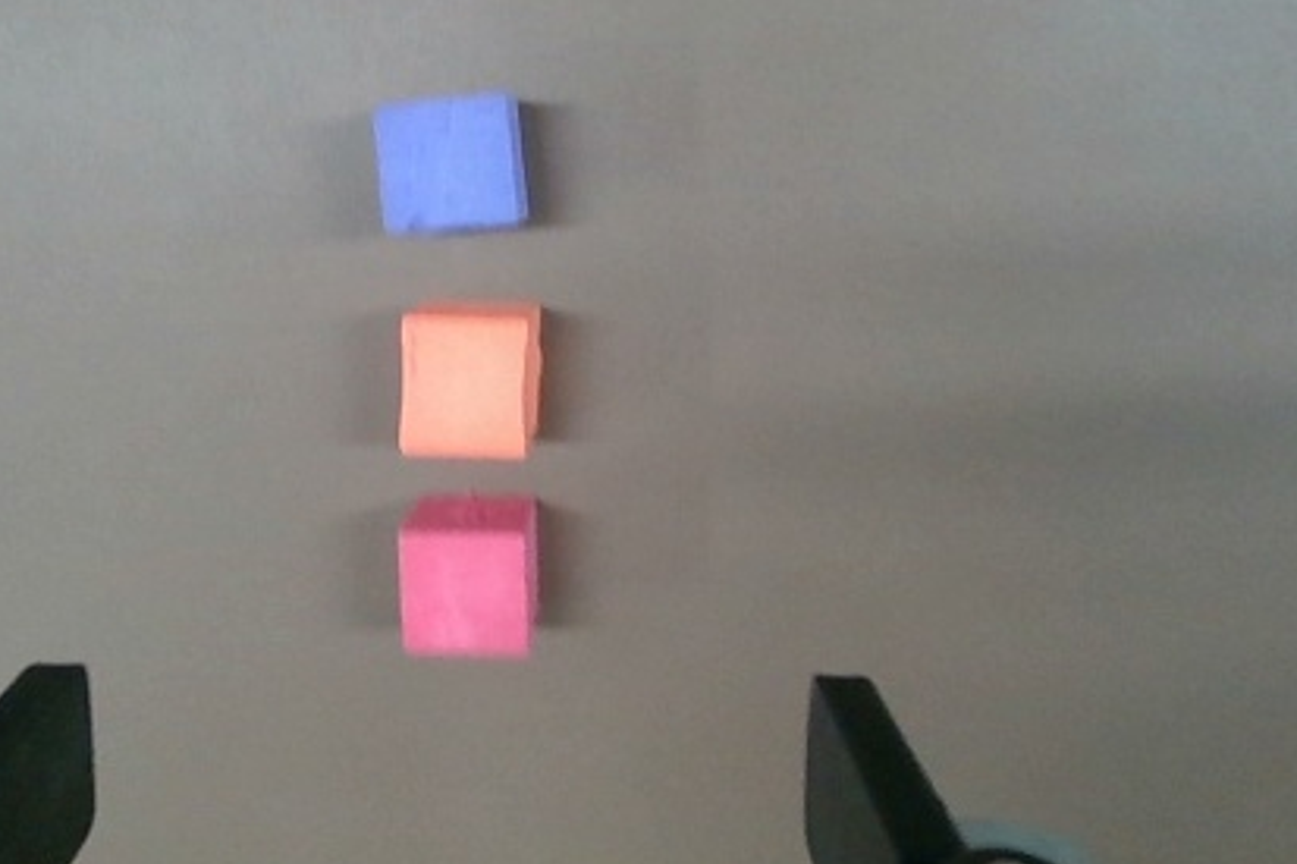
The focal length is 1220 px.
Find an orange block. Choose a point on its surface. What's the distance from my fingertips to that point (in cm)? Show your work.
Where the fingertips would meet: pixel (451, 744), depth ≈ 16.4 cm
Orange block: pixel (466, 350), depth ≈ 56.5 cm
Ahead = object depth − fingertip depth = 56.5 − 16.4 = 40.1 cm
Right of the fingertips ≈ -1.8 cm
Down from the fingertips ≈ -3.1 cm
Total distance = √(ahead² + right² + down²) = √(40.1² + (-1.8)² + (-3.1)²) = 40.3 cm
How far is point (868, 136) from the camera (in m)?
0.589
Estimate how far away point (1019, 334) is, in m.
0.593
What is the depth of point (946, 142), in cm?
58.6
